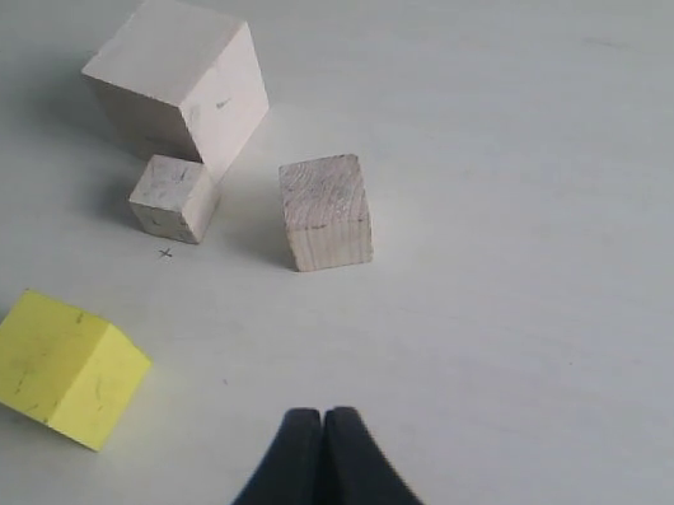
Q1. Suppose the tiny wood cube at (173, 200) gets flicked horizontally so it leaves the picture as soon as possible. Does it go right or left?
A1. Left

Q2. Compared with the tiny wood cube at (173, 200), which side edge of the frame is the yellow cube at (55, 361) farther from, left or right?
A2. Right

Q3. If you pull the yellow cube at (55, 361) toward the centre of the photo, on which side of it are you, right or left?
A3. Right

